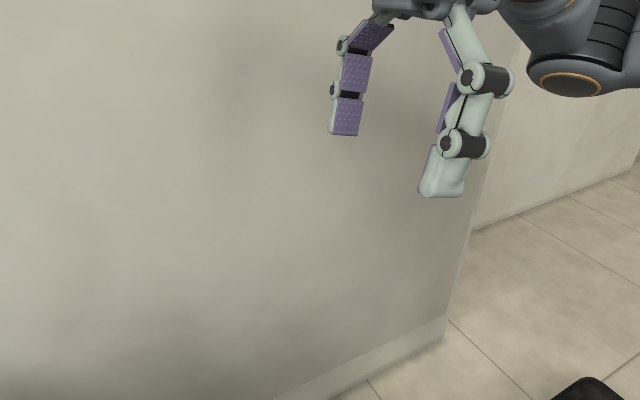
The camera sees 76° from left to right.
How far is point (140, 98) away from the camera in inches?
27.35

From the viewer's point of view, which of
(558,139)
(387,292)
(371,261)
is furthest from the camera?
(558,139)

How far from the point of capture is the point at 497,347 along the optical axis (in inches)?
68.61

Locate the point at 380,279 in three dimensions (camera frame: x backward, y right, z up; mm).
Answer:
(-1295, 190, -249)

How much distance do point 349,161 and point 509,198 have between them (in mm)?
1822

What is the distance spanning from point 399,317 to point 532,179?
5.056 feet

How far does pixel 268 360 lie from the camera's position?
3.963 feet

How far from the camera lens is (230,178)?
85.4 cm

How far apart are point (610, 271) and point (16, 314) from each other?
2515 mm

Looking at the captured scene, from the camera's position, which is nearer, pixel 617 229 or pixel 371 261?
pixel 371 261

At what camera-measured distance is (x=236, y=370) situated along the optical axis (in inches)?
45.56

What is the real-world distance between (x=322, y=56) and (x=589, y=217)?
8.115 feet

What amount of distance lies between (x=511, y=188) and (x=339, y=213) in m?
1.742

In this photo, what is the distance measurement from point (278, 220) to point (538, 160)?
6.656 feet

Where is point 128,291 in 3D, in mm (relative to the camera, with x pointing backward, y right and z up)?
(-862, -399, -191)

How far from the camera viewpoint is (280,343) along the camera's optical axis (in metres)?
1.198

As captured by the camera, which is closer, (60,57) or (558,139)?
(60,57)

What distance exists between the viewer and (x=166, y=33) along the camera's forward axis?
667 millimetres

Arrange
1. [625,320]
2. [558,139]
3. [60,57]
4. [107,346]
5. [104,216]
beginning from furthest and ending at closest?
[558,139] → [625,320] → [107,346] → [104,216] → [60,57]

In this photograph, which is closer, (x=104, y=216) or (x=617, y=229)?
(x=104, y=216)

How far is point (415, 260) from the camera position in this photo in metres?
1.342

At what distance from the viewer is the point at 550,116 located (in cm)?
227.3

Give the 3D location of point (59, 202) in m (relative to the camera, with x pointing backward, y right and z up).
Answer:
(-0.710, -0.447, -0.004)
